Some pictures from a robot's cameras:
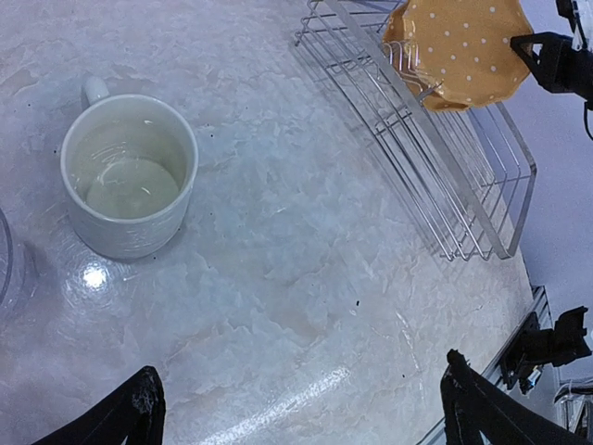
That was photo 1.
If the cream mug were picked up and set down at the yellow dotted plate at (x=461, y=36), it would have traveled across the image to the right.
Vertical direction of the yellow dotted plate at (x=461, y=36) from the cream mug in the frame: up
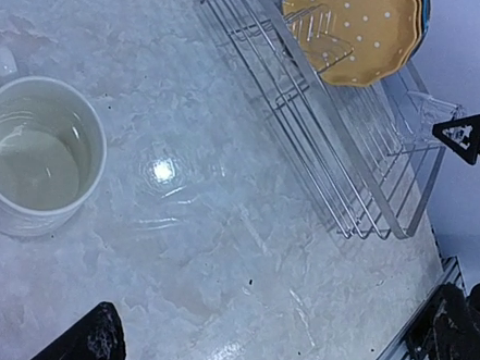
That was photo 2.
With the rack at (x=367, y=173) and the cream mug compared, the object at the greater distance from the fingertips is the rack.
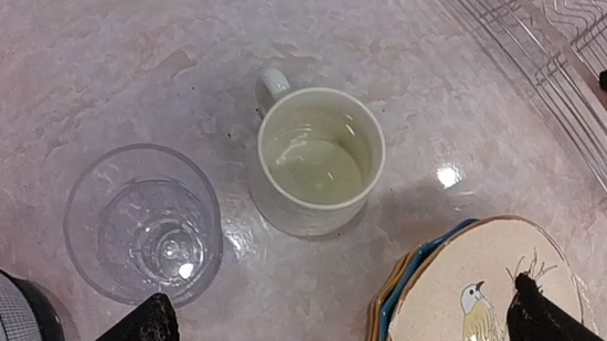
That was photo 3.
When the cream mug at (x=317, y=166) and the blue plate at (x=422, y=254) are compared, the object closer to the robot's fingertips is the blue plate.
